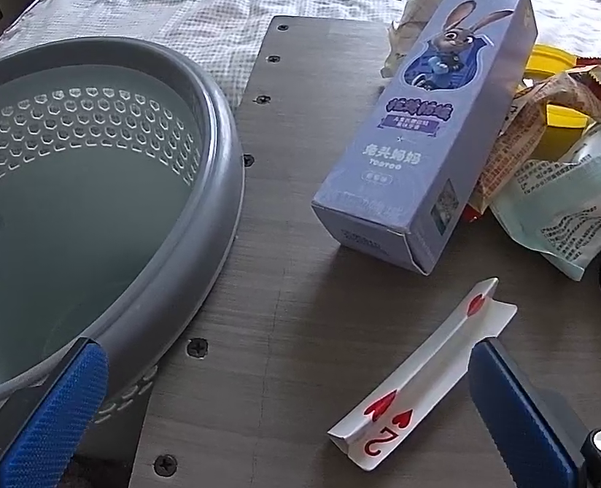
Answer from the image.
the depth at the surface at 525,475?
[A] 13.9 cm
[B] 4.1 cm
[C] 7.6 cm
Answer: [C] 7.6 cm
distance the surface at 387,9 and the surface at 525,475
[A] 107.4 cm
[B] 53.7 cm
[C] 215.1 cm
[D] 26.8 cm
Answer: [B] 53.7 cm
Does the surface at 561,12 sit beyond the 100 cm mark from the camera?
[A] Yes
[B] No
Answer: [B] No
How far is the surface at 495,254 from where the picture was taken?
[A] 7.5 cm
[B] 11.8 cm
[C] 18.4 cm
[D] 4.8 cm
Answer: [C] 18.4 cm
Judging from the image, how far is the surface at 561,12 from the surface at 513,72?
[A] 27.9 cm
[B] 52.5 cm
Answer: [B] 52.5 cm
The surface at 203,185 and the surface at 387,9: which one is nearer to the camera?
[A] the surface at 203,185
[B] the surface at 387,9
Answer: [A] the surface at 203,185
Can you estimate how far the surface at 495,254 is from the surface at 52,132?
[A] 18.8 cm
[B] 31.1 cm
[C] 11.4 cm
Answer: [B] 31.1 cm
